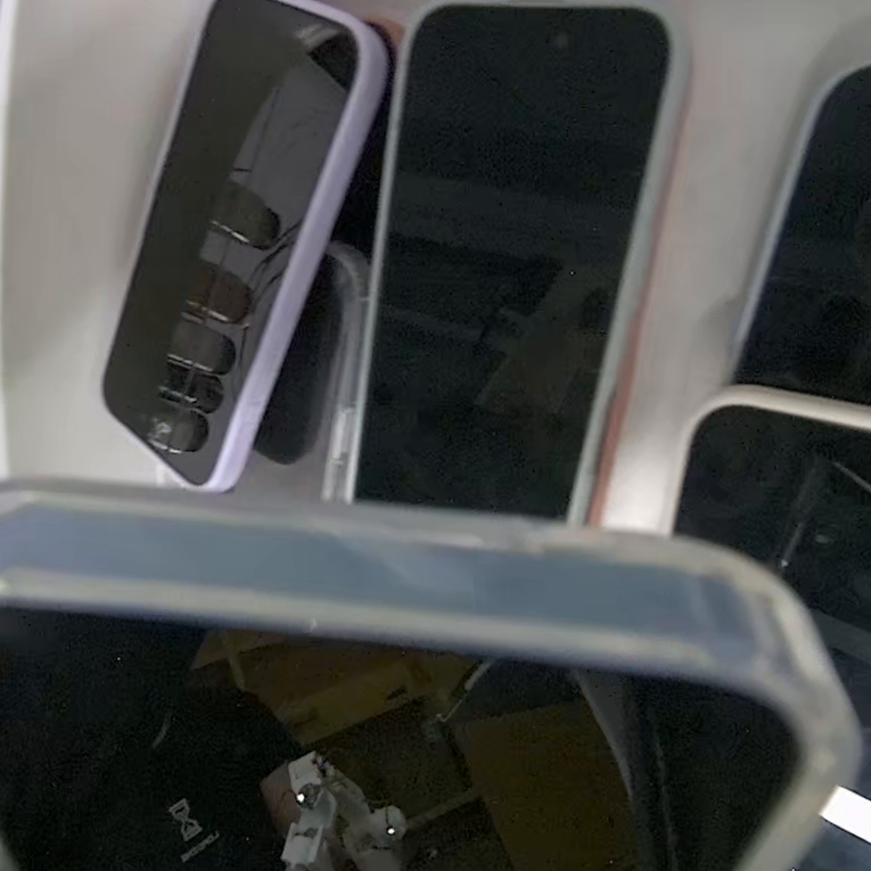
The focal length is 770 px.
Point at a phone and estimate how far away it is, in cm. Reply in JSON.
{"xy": [541, 85], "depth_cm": 19.5}
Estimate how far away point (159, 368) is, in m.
0.28
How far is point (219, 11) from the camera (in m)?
0.25
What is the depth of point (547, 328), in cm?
20.7
